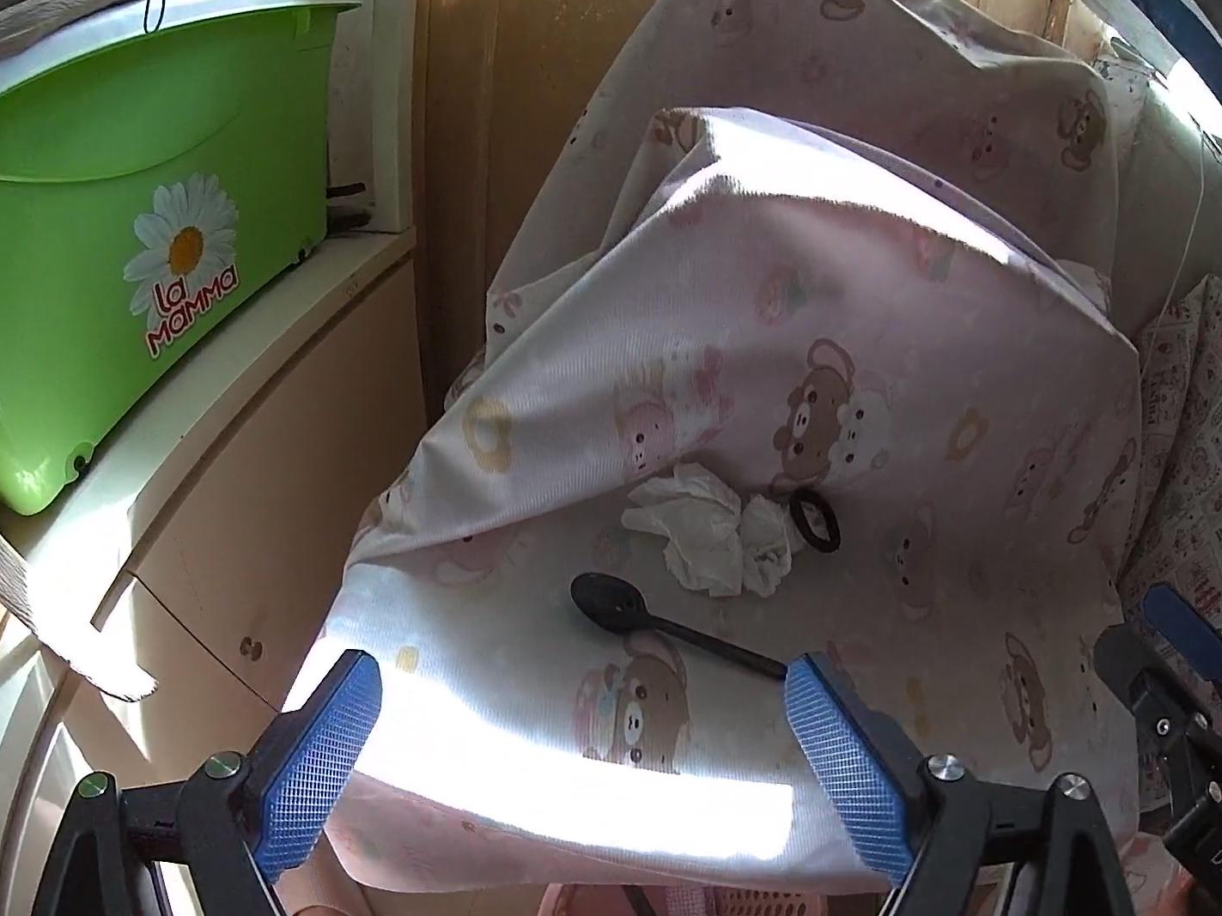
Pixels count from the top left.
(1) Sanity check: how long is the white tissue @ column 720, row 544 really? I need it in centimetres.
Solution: approx. 9.7 cm
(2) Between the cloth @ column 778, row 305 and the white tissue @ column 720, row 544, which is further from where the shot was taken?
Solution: the white tissue
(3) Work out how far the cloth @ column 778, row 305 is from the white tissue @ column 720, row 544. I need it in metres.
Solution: approx. 0.127 m
